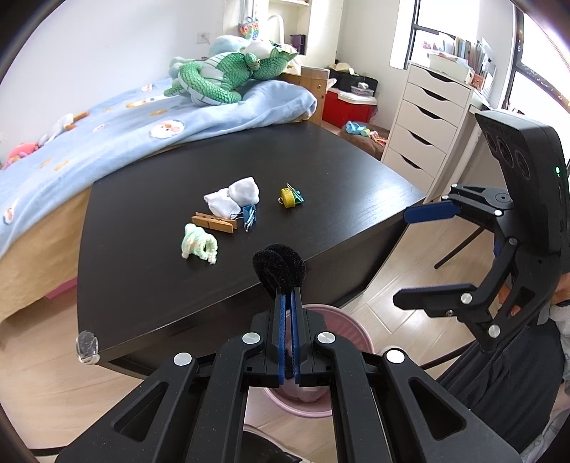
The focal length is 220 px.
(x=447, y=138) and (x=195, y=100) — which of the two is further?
(x=447, y=138)

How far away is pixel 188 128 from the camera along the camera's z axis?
41.9 cm

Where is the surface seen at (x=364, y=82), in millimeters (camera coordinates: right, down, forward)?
(609, -1267, 1334)

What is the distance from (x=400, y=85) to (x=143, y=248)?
6.175 ft

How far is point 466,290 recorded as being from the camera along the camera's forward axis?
9.3cm

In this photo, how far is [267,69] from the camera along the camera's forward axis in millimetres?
530

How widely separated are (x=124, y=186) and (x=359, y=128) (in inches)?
55.43

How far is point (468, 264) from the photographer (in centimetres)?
75.8

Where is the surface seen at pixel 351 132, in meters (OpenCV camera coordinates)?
(0.428, -0.732, 1.296)

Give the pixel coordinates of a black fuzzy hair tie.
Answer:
[279, 271]

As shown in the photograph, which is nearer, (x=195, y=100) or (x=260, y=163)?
(x=260, y=163)

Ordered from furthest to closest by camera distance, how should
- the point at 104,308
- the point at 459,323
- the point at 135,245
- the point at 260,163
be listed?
the point at 459,323 > the point at 260,163 > the point at 135,245 > the point at 104,308

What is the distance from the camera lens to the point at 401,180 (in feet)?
1.266

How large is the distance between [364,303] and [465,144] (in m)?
0.898

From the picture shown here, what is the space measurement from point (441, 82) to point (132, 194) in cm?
117.7

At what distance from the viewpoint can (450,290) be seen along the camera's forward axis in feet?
0.329

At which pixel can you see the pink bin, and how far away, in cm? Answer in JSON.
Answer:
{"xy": [333, 315], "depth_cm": 39.7}

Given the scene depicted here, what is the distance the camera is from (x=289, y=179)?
34.8 cm

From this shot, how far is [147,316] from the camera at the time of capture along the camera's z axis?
0.596 ft
